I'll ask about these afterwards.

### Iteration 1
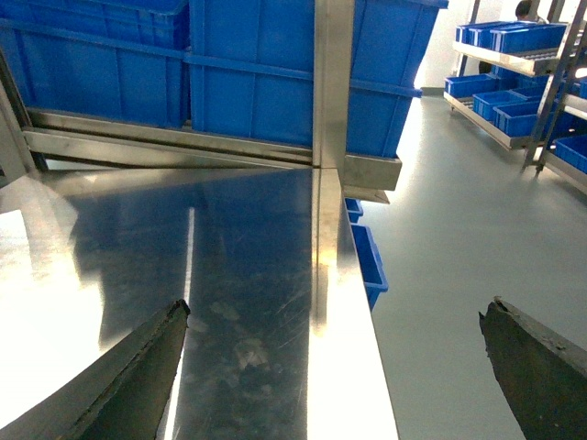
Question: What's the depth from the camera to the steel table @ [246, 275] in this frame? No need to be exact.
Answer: Roughly 18 in from the viewpoint.


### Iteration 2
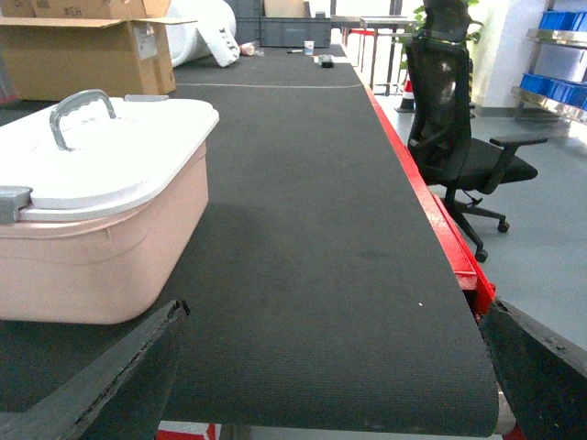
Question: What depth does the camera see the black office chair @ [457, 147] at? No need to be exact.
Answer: About 64 in from the camera.

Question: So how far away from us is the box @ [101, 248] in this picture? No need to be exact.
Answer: The camera is 12 in from the box @ [101, 248].

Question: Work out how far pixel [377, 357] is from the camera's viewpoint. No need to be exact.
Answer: It's about 14 in away.

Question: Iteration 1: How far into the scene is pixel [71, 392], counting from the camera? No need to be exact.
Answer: It's 3 in away.

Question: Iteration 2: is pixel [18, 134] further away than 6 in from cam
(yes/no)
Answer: yes

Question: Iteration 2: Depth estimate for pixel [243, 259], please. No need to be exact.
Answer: Somewhere near 19 in.

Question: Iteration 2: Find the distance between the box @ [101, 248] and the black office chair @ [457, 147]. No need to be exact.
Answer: Approximately 64 in.

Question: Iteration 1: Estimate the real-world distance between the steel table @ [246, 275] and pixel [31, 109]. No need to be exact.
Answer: Roughly 25 in.

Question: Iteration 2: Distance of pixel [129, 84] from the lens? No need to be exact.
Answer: 46 in.

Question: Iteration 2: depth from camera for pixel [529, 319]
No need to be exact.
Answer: 3 in.

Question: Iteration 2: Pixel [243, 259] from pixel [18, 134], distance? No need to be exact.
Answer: The distance is about 11 in.

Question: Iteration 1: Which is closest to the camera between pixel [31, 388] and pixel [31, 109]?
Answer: I'd say pixel [31, 388].

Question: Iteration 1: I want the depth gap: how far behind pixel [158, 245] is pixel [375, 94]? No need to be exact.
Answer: About 10 in further away.

